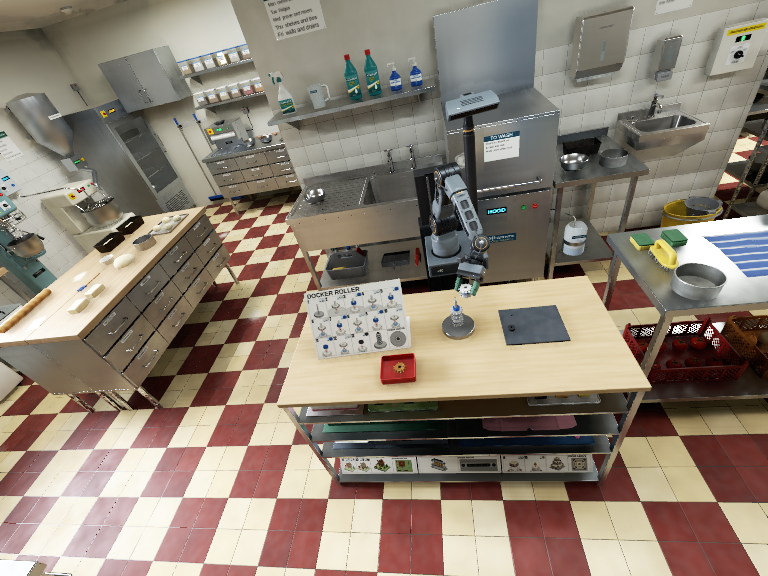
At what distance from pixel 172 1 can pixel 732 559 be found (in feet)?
21.270

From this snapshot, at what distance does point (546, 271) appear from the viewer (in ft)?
9.580

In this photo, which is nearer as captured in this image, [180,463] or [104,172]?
[180,463]

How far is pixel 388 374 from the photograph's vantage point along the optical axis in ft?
4.647

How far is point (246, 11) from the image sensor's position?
232.4 cm

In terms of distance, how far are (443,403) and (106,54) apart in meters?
6.003

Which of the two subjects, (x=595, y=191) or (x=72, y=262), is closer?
(x=595, y=191)

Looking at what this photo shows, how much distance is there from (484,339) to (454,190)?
620 millimetres

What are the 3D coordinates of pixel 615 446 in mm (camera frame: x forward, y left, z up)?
(1446, -955, -654)

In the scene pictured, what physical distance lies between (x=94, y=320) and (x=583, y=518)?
2882 mm

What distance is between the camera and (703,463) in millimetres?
1678

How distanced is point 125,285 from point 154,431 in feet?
3.456

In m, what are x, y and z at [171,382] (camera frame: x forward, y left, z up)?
(2.841, 1.721, -0.766)

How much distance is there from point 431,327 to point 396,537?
1058 millimetres

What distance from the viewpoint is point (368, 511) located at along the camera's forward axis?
1.820 m

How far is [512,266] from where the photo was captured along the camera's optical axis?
8.598 ft

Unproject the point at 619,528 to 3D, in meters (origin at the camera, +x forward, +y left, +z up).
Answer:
(1.559, -1.047, -1.069)

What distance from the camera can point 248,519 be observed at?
6.276 feet

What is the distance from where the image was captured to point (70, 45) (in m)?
4.478

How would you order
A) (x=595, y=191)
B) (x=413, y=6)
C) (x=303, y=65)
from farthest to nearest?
(x=595, y=191), (x=303, y=65), (x=413, y=6)

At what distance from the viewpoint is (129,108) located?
4.596m

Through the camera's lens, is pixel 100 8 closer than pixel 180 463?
No

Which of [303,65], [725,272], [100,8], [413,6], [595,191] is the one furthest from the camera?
[100,8]
